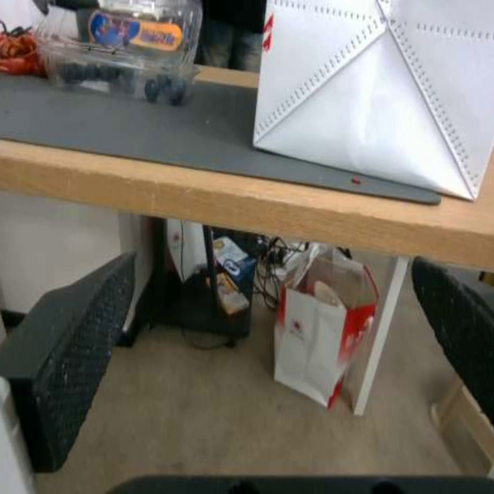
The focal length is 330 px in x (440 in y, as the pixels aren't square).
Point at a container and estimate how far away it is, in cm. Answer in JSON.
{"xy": [127, 46], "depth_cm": 42.8}
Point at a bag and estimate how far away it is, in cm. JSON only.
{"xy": [391, 90], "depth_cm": 27.5}
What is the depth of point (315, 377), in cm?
112.6
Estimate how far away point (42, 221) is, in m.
1.06
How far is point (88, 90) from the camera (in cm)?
44.4
